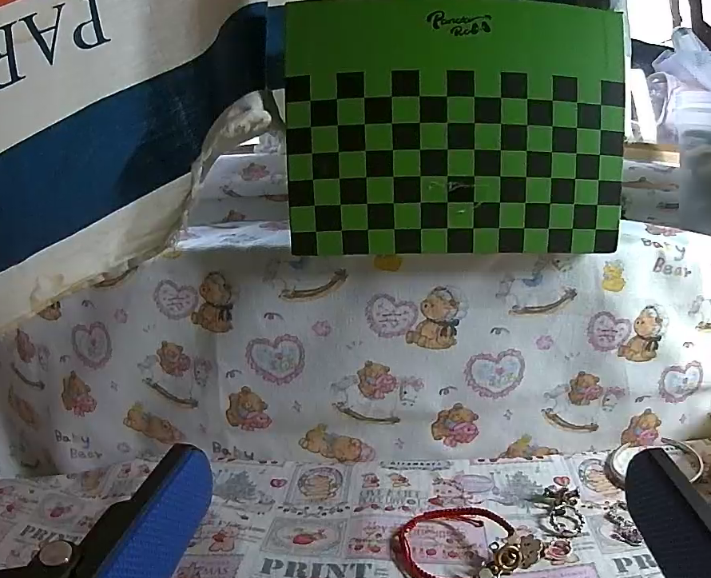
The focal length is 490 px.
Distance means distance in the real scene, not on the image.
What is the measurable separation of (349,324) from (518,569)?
0.529 ft

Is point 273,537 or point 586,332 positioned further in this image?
point 586,332

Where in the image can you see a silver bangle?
(697, 460)

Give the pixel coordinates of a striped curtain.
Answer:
[97, 12]

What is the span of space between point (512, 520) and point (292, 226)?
0.195 metres

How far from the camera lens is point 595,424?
0.285 meters

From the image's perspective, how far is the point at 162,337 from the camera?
0.964 ft

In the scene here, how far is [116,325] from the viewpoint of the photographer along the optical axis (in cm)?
29.0

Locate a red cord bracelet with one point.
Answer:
(449, 542)

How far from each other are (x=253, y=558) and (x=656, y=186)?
0.391 metres

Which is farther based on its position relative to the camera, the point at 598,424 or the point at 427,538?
the point at 598,424

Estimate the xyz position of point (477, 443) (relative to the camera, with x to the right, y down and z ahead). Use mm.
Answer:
(77, 99, 296)

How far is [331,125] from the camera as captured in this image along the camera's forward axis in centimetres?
22.9

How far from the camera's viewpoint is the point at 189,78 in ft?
0.862

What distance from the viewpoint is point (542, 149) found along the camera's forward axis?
22.2 cm

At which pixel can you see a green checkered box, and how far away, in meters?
(455, 129), 0.223 meters

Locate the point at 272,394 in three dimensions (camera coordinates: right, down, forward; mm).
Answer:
(-52, 64, 296)

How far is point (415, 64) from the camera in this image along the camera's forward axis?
0.706 ft

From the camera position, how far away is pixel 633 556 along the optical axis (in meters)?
0.191

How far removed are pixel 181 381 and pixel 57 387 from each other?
10.4cm
